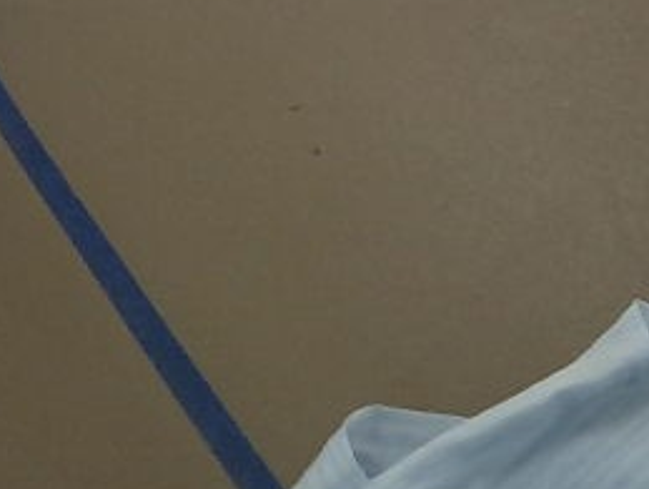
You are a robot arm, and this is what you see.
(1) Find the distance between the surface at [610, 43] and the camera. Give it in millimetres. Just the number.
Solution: 345
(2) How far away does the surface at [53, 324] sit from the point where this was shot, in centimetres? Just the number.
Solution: 37.1
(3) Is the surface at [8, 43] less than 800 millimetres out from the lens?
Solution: yes
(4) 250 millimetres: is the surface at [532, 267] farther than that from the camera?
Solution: yes
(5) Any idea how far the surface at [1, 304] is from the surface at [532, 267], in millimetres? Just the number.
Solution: 176
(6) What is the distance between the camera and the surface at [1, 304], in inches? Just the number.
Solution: 15.1
